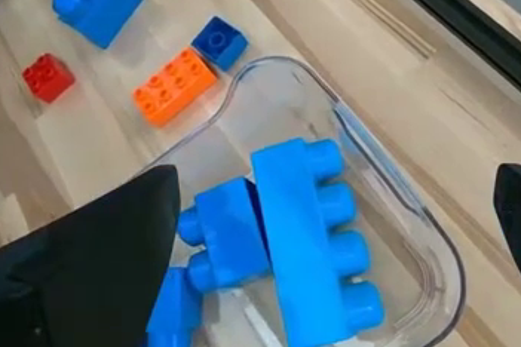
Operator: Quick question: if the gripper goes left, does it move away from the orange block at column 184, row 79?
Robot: No.
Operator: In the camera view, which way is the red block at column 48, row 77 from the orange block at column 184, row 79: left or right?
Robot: left
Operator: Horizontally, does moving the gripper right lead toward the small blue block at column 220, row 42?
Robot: No.
